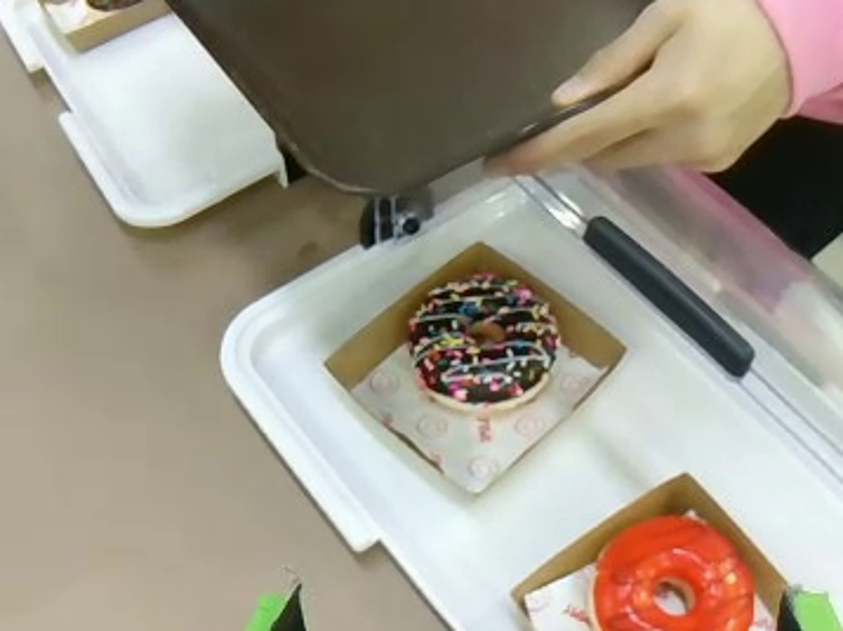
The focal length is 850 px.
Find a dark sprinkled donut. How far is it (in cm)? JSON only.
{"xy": [483, 335], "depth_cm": 52.2}
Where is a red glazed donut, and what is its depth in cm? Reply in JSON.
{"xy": [676, 556], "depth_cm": 45.0}
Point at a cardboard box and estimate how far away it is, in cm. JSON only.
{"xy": [676, 497], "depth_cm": 48.4}
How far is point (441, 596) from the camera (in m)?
0.457
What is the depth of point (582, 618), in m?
0.447
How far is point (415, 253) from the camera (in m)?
0.586
